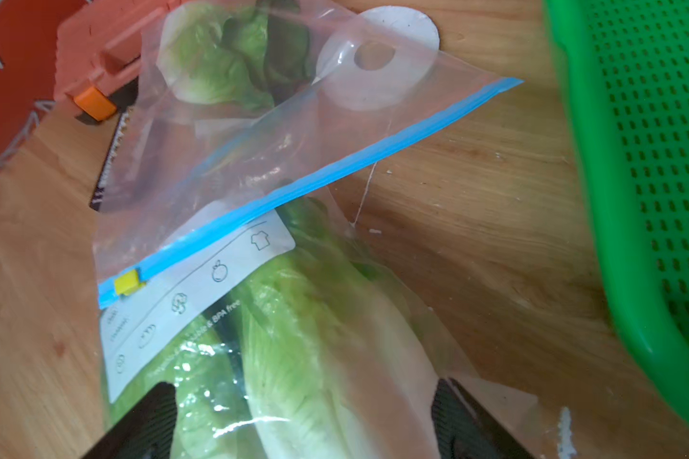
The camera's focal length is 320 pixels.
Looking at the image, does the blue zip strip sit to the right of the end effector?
no
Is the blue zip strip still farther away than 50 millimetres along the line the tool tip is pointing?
yes
